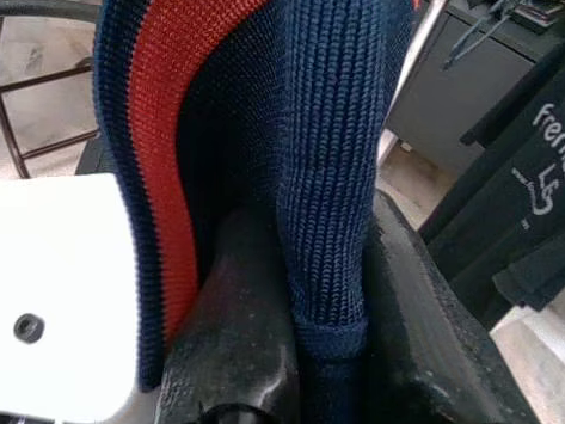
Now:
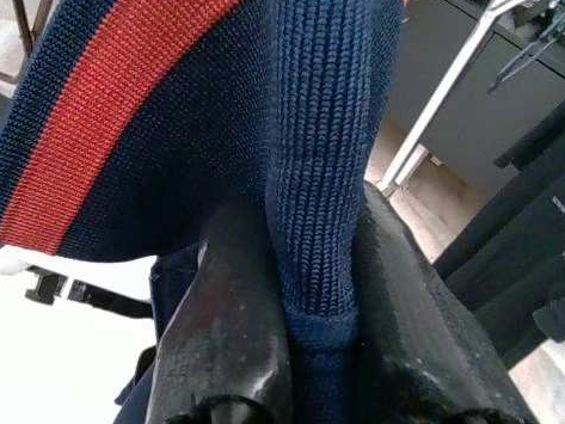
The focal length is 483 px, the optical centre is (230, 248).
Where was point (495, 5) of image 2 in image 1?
out of view
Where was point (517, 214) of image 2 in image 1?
[485, 190]
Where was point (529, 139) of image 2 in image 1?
[490, 115]
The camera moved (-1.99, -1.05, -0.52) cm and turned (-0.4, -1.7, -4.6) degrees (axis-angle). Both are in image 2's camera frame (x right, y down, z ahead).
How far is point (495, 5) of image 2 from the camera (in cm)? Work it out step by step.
In image 1: out of view, so can't triangulate
Estimated depth ~ 68.7 cm
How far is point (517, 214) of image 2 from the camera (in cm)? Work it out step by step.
In image 1: (485, 190)
Lens distortion: small
Corrected for the turn = (485, 190) rotated by (0.4, 1.7, 4.6) degrees = (508, 207)
Shift in x = 508 - 517 = -9 px, too small to triangulate
Estimated depth ~ 77.4 cm
